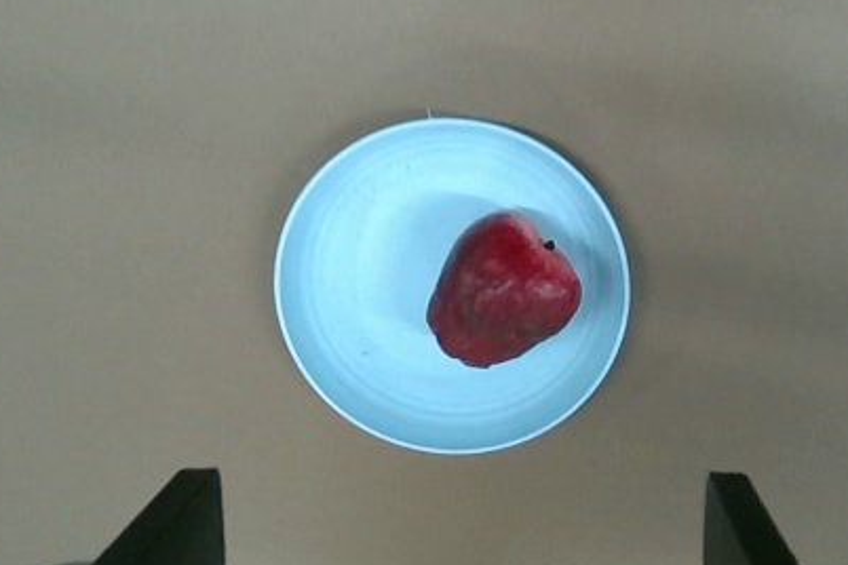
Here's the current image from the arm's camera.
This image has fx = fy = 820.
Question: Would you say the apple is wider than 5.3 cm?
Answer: Yes

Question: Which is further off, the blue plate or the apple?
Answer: Looks like the blue plate.

